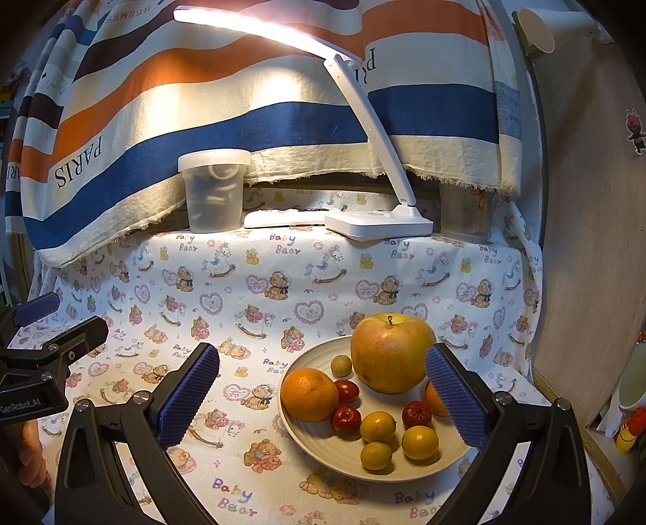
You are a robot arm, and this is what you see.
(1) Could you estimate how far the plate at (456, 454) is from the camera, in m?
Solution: Its depth is about 0.127m.
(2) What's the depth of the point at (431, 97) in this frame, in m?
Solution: 0.205m or so.
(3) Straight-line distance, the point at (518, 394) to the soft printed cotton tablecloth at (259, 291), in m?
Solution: Somewhere around 0.368m.
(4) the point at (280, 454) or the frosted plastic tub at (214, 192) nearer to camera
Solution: The point at (280, 454) is the nearer one.
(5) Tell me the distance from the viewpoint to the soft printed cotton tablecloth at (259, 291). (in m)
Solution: Close to 0.301m.
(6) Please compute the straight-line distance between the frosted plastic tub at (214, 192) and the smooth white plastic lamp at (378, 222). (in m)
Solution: About 0.205m.
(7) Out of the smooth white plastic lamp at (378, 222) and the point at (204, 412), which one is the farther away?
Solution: The more distant is the smooth white plastic lamp at (378, 222).
